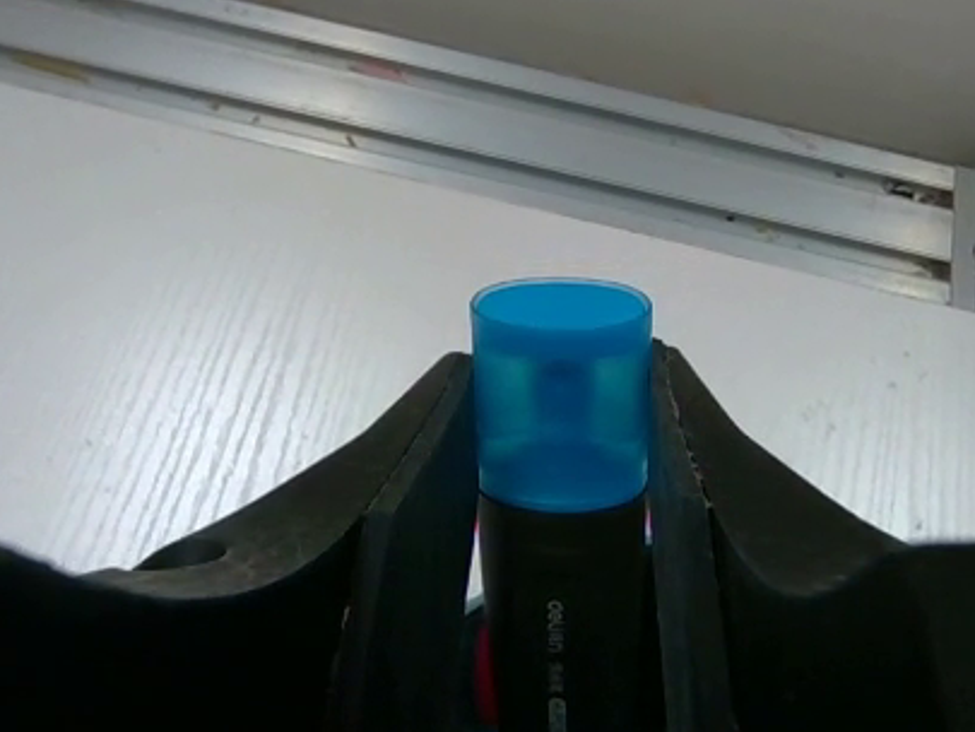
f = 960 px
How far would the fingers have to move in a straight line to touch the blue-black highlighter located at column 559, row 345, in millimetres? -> 24
